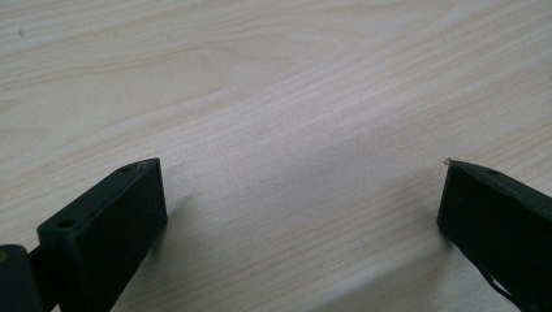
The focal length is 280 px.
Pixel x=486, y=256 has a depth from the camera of 70 millimetres.
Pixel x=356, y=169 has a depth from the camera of 104 millimetres.
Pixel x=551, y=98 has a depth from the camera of 116 millimetres.
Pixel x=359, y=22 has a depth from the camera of 139 millimetres.
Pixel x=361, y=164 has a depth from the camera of 105 millimetres.
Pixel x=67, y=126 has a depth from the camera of 114 millimetres.
